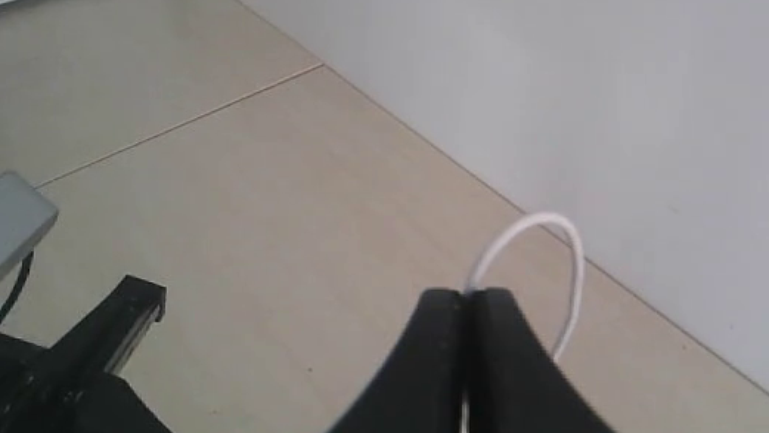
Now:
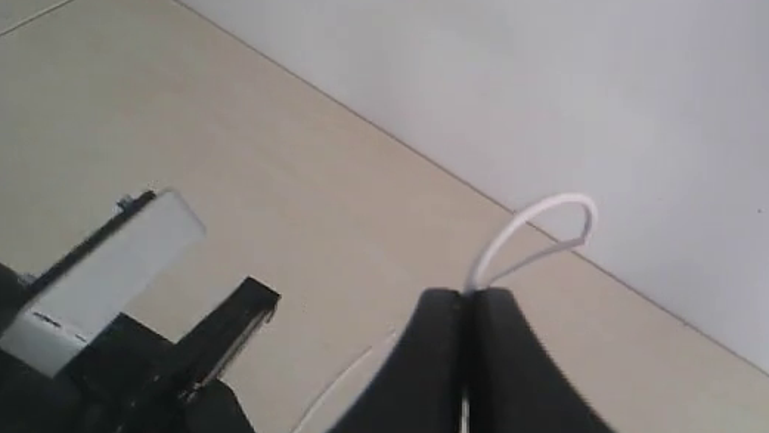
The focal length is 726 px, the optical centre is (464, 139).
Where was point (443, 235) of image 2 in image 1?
[615, 351]
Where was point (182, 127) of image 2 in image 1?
[363, 213]
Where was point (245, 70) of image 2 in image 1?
[423, 163]
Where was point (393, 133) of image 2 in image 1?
[564, 238]
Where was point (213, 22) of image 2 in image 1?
[396, 117]
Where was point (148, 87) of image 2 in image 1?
[335, 172]
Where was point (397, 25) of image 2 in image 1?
[586, 131]
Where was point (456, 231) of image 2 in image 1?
[629, 348]
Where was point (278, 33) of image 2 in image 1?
[459, 130]
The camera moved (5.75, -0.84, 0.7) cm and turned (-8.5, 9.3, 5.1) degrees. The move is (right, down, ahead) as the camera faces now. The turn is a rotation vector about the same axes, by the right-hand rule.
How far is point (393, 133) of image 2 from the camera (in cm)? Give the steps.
Same point in image 1: (564, 238)
Lens distortion: small
Without the rotation = (564, 238) rotated by (8.5, -9.3, -5.1) degrees = (449, 125)
Parallax in x = 449 - 393 = 56 px
Pixels from centre = 449 - 464 = -15 px
Depth = (focal length * move right - pixels from centre * move ahead) / parallax = (726 * 5.75 - (-15) * 0.7) / 56 = (4174.5 - (-10.5)) / 56 = 4185 / 56 = 74.7 cm
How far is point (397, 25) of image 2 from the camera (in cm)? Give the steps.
Same point in image 1: (586, 131)
Lens distortion: small
Without the rotation = (586, 131) rotated by (8.5, -9.3, -5.1) degrees = (462, 17)
Parallax in x = 462 - 397 = 65 px
Pixels from centre = 462 - 464 = -2 px
Depth = (focal length * move right - pixels from centre * move ahead) / parallax = (726 * 5.75 - (-2) * 0.7) / 65 = (4174.5 - (-1.4)) / 65 = 4175.9 / 65 = 64.2 cm
